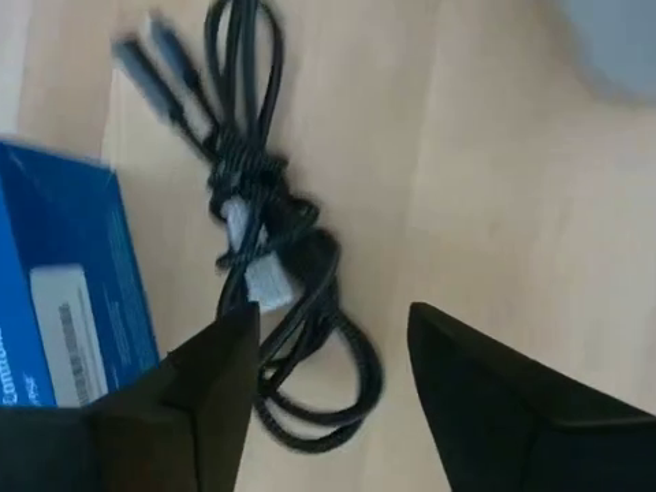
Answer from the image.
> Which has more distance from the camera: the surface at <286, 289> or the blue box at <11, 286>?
the surface at <286, 289>
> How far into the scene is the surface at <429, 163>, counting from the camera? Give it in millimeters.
173 mm
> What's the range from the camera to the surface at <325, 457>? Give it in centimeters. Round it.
18 cm
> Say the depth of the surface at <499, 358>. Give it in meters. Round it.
0.08 m
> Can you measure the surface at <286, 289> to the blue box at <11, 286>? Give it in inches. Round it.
3 in
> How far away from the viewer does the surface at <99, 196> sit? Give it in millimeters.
171 mm
